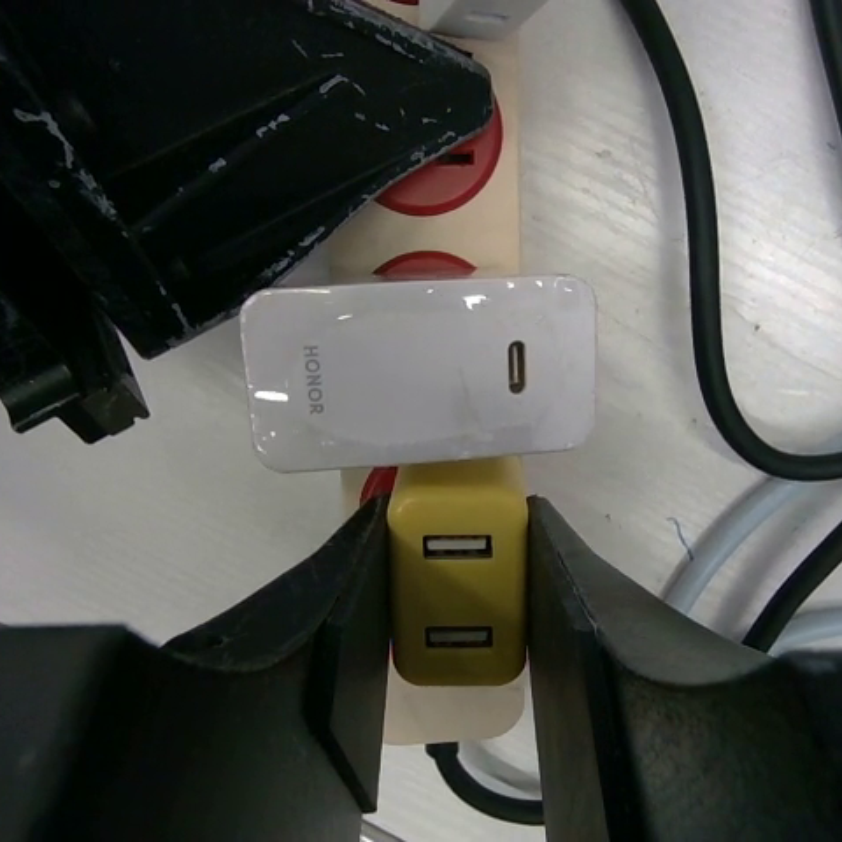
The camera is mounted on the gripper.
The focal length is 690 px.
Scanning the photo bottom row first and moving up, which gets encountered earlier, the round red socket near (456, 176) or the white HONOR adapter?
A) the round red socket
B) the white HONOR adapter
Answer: B
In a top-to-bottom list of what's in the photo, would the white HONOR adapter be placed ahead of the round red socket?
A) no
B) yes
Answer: A
